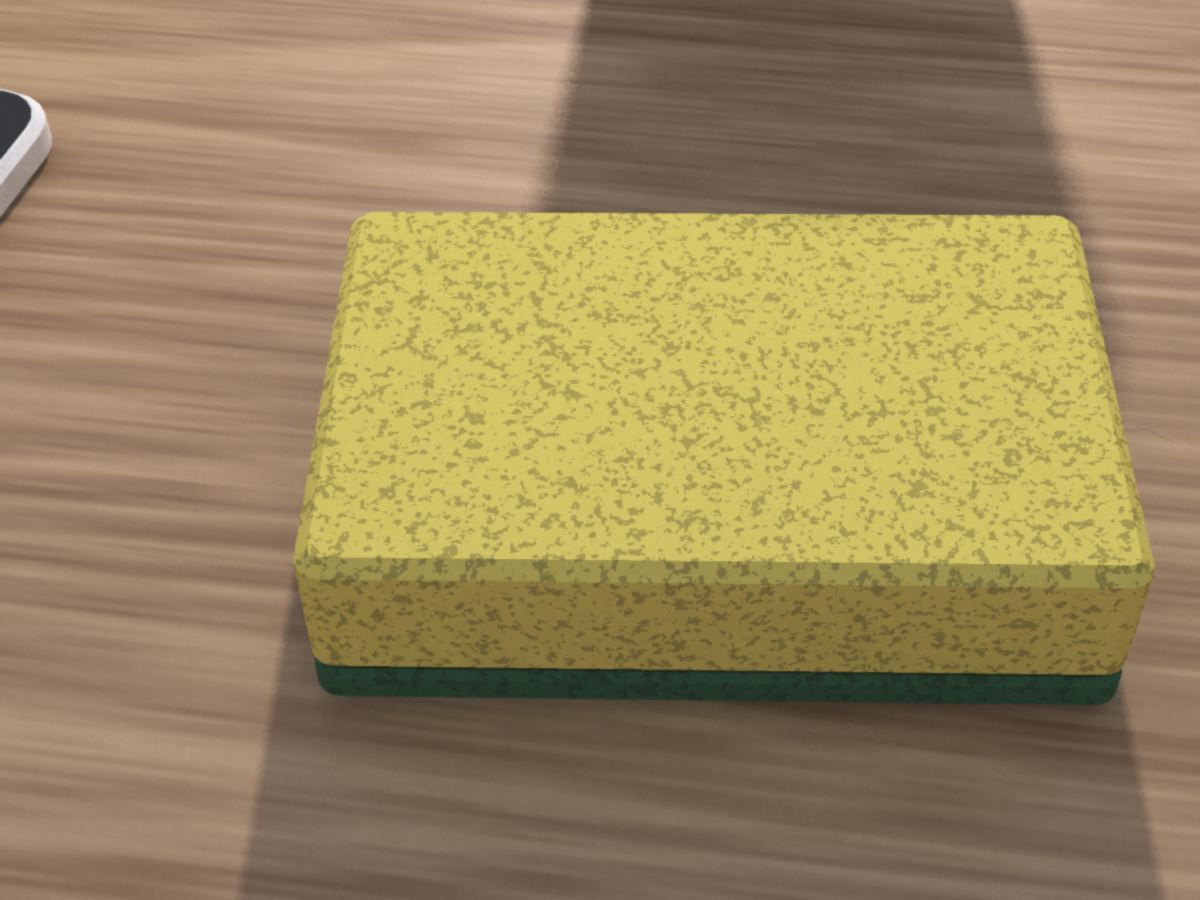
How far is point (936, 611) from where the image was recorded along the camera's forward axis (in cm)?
23.6

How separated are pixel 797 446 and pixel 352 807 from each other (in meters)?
0.075

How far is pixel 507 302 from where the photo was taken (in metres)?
0.266

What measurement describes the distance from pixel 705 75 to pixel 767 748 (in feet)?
0.489

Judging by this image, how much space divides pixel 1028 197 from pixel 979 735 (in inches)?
4.47

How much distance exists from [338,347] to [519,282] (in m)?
0.028

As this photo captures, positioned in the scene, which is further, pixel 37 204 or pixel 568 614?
pixel 37 204

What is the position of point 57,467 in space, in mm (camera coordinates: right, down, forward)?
(-83, 3, 284)

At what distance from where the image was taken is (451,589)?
23.6cm

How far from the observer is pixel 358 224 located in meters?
0.279

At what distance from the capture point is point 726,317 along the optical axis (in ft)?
0.863

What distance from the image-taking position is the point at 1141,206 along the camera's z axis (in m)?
0.322

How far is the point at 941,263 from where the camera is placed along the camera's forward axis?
0.270 metres

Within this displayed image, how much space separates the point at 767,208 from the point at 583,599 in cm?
11.0

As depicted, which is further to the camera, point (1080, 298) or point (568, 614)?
point (1080, 298)

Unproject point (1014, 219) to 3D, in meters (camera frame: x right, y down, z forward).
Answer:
(0.062, -0.034, 0.276)

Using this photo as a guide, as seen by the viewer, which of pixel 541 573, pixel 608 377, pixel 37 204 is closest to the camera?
pixel 541 573

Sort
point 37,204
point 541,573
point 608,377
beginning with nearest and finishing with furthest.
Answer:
point 541,573, point 608,377, point 37,204

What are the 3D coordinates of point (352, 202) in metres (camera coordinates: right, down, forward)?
(-0.043, -0.043, 0.325)

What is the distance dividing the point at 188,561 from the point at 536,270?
6.6 cm

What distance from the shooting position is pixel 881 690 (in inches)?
9.82

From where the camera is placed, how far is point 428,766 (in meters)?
0.247
